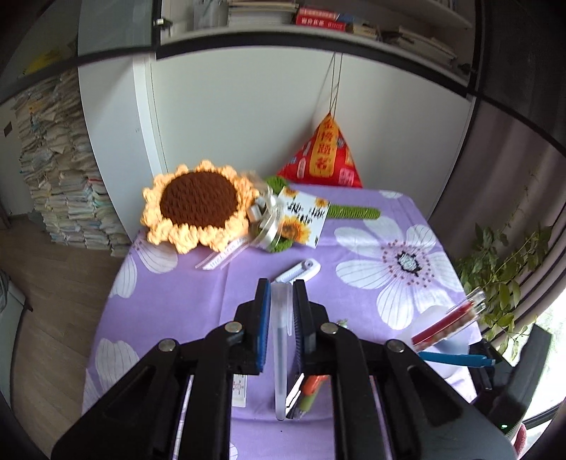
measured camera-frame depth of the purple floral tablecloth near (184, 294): 26.2 centimeters
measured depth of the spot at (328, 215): 37.8 centimeters
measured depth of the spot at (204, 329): 23.0 centimeters
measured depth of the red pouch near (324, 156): 49.1 centimeters
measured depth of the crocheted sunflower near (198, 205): 29.5 centimeters
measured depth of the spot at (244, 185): 35.9 centimeters
